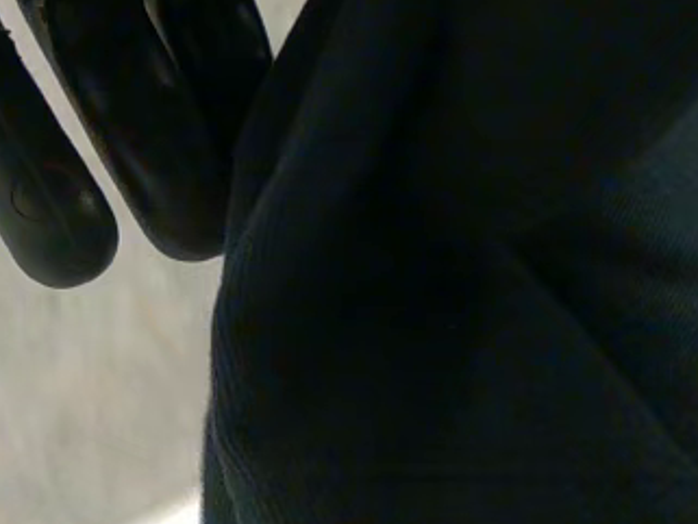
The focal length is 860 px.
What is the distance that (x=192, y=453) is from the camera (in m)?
0.688

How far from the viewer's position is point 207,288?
678 millimetres

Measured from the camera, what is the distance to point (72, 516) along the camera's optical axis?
66.0 cm

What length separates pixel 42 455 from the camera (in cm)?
64.6

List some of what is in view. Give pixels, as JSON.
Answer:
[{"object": "shorts", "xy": [636, 351]}]

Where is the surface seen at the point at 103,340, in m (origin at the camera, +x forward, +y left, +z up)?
(0.653, 0.192, -0.061)

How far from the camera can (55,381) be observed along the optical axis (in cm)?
64.3

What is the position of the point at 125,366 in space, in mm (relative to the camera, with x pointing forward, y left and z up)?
(662, 177, -82)

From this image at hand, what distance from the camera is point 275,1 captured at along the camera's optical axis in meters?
0.673

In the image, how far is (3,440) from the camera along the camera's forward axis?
24.95 inches

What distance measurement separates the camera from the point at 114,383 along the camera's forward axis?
660mm
